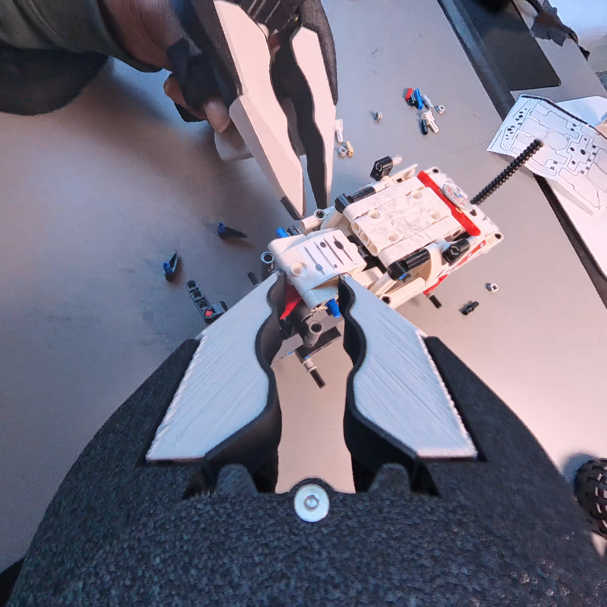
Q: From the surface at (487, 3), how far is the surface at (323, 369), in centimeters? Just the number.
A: 51.7
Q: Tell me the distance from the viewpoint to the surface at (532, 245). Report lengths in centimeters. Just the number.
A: 28.9
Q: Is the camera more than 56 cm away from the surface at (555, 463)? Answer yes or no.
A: no
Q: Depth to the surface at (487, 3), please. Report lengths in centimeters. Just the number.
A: 39.1
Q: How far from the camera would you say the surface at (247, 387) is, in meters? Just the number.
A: 0.078
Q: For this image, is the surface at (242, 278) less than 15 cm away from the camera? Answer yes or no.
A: no
